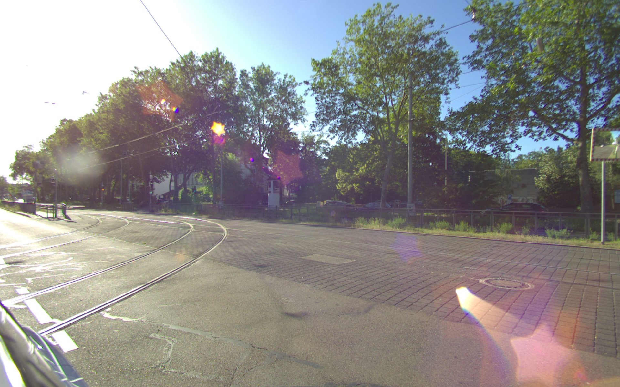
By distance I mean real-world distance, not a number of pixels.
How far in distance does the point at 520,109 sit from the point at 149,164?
187ft

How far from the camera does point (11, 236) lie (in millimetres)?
12183

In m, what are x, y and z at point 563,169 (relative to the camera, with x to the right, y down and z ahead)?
(26.40, -2.24, 32.88)

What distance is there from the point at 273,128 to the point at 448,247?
30122 millimetres

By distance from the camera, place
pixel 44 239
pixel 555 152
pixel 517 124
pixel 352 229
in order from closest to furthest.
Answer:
pixel 44 239 → pixel 352 229 → pixel 517 124 → pixel 555 152

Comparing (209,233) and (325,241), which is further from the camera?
(209,233)

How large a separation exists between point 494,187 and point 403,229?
11518 mm

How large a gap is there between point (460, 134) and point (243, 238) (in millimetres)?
24420

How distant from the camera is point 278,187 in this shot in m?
38.5

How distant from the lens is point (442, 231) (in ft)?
42.1

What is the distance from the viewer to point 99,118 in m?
47.1

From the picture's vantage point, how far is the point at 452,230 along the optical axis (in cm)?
1273

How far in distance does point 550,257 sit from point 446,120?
24090 mm

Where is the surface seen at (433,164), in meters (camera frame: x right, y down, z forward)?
(18.51, -3.90, 46.44)

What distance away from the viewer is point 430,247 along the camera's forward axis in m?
8.91

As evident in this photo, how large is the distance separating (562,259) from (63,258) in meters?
11.4

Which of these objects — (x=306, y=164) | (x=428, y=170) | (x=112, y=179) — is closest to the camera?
(x=428, y=170)

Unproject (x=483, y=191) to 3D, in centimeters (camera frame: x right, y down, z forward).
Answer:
(1197, -8, 2157)

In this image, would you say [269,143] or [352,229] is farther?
[269,143]

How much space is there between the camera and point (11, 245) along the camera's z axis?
977 cm

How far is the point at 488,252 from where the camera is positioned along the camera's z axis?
8113 mm

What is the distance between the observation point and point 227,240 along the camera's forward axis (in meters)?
10.6

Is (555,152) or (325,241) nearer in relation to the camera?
(325,241)
